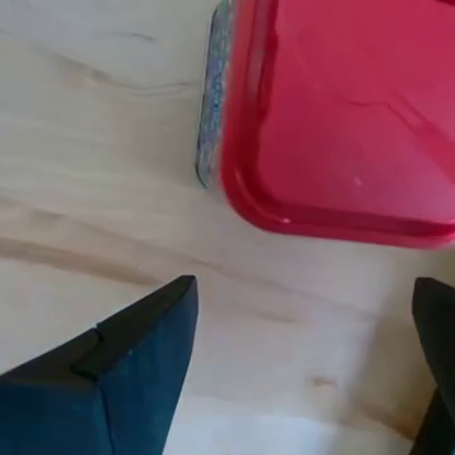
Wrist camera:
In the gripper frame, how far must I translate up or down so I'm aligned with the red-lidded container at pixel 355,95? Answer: Should be 2.1 in up.
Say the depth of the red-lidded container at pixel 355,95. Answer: The depth is 2.4 in.
